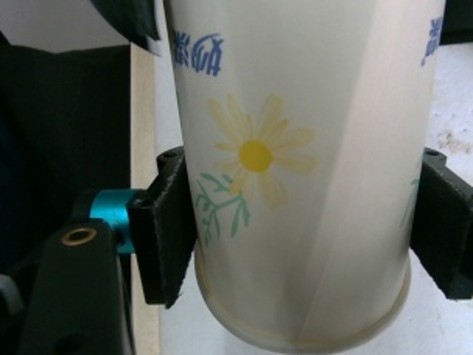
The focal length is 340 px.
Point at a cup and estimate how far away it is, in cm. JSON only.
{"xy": [304, 73], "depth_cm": 6.0}
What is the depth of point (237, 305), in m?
0.087
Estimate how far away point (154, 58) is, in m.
0.205
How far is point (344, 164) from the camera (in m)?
0.068
